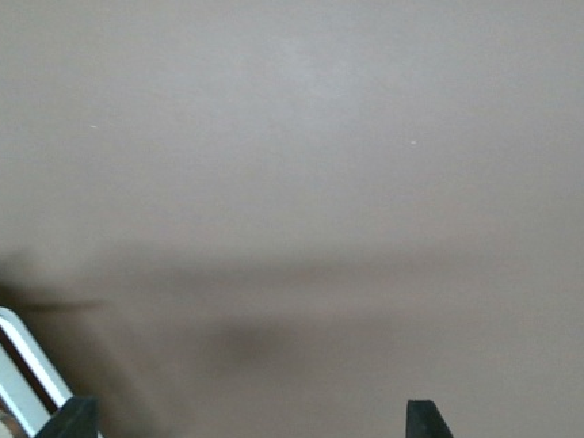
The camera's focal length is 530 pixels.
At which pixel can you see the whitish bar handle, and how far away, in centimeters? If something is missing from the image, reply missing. (3, 355), 41.2 cm
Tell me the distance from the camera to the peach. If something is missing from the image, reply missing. missing
